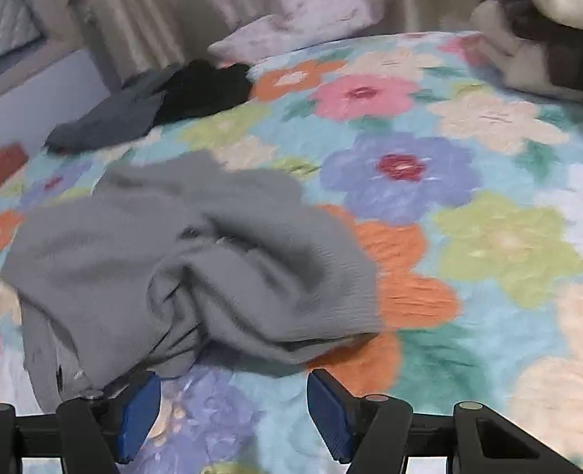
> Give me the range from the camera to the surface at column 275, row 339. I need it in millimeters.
245 mm
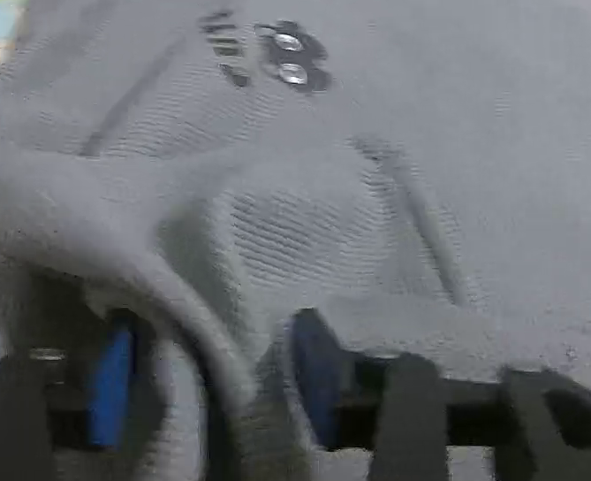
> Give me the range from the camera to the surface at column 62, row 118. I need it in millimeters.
251 mm
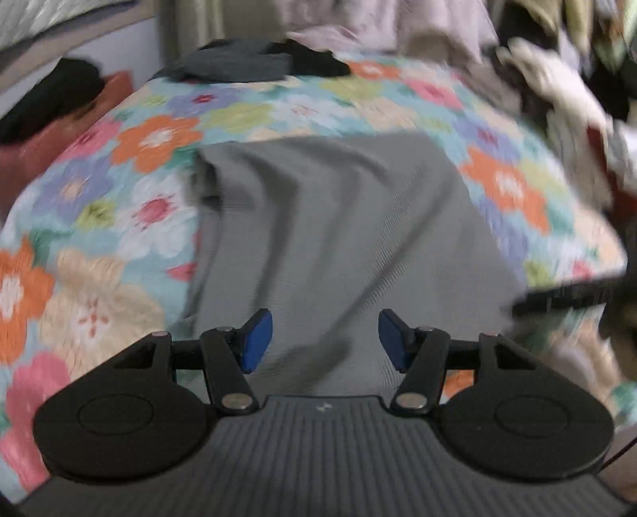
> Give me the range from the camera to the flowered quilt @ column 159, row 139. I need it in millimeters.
392 mm
